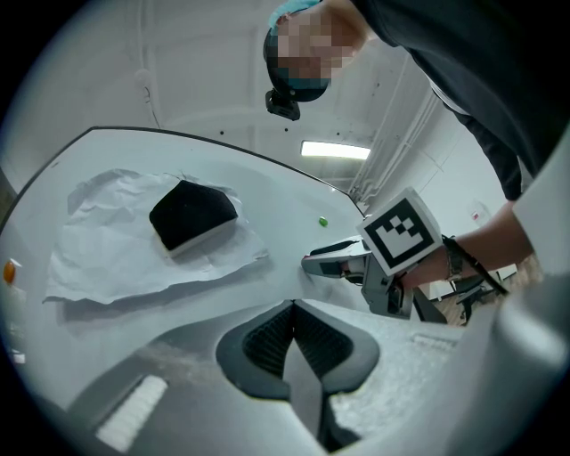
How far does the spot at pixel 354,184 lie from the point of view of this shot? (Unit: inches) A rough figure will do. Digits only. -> 114
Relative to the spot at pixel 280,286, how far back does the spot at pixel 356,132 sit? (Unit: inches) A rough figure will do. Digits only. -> 82
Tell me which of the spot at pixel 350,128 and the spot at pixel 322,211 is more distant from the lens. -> spot at pixel 350,128
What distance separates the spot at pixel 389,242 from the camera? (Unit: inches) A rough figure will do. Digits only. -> 5
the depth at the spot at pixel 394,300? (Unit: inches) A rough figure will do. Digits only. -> 6
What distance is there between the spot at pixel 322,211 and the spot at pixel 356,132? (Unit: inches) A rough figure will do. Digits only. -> 119
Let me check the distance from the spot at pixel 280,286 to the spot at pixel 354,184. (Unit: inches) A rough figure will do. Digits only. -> 131
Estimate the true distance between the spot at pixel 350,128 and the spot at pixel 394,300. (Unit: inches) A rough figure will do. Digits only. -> 126
